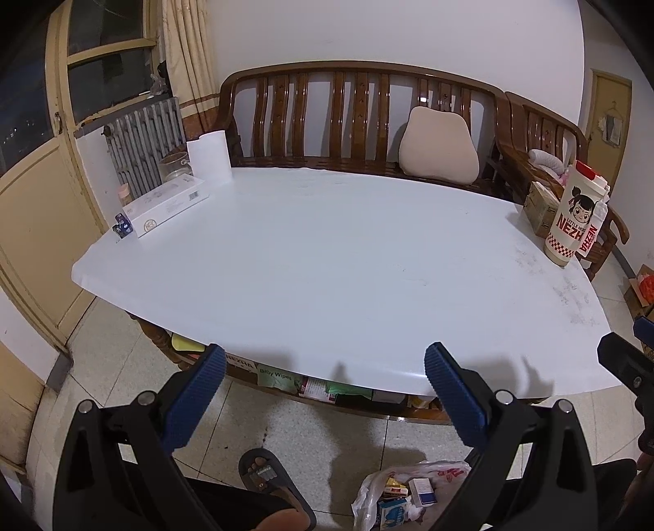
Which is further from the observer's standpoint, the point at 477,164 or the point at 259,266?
the point at 477,164

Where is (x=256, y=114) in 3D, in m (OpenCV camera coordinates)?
(-0.409, -0.964, 1.246)

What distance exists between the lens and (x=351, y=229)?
1.289 ft

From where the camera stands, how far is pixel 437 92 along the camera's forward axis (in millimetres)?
998

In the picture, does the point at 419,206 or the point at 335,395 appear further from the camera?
the point at 335,395

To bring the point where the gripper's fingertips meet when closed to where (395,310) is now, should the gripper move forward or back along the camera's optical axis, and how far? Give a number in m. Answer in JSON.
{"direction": "forward", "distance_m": 0.147}

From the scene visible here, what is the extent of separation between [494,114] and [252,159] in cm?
143.1

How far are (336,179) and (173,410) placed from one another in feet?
1.780

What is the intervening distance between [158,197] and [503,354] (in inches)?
25.86

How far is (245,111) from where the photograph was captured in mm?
1271

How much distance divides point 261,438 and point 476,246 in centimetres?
71.1

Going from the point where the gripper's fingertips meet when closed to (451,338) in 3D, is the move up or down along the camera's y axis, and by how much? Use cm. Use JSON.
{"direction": "down", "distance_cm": 3.6}

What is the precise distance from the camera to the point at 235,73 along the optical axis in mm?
1107

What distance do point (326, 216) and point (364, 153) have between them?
993 millimetres

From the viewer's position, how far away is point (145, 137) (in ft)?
2.761

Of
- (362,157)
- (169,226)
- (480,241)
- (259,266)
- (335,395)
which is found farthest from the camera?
(362,157)

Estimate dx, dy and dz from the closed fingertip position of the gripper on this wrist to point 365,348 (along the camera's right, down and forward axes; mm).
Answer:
(42, 40, 116)

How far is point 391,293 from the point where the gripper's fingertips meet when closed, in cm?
18.5

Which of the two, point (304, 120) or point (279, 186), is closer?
point (279, 186)

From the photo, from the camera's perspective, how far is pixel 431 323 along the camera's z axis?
26.2cm

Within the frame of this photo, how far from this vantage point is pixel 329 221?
0.412 meters

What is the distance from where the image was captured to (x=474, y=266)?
0.323 meters

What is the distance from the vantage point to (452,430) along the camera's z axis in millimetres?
575

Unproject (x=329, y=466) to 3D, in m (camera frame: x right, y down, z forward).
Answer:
(0.012, 0.521, 0.537)

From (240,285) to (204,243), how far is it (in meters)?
0.128

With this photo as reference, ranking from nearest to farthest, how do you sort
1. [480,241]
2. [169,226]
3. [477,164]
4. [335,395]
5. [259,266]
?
[259,266], [480,241], [169,226], [335,395], [477,164]

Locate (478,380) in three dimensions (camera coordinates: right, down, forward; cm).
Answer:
(5.7, 3.9, 7.4)
